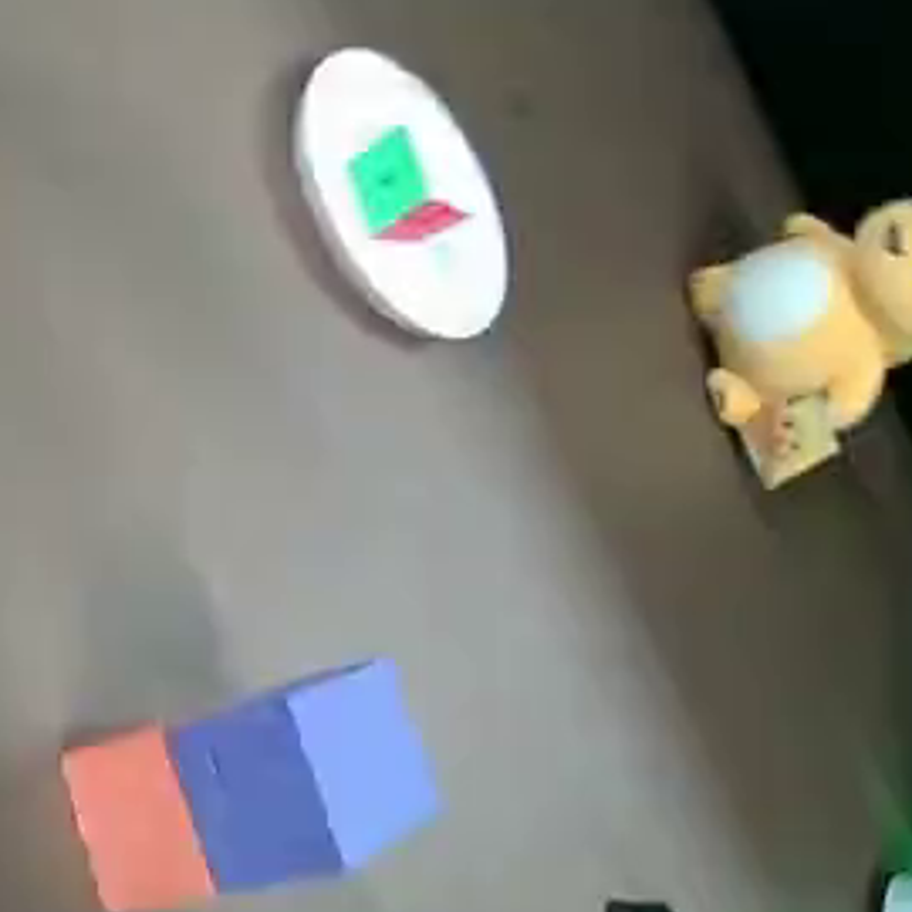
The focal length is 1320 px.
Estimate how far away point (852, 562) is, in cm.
122.5
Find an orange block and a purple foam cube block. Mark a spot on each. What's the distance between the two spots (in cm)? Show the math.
Orange block: pixel (126, 788), depth ≈ 47.6 cm
Purple foam cube block: pixel (359, 738), depth ≈ 44.0 cm
Gap in the image plane ≈ 8.6 cm
Depth gap = 47.6 - 44.0 = 3.6 cm
Straight-line distance = sqrt(gap in the image plane^2 + depth gap^2) = sqrt(8.6^2 + 3.6^2) = 9.3 cm
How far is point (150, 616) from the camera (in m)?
0.55
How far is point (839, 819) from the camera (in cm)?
102.4
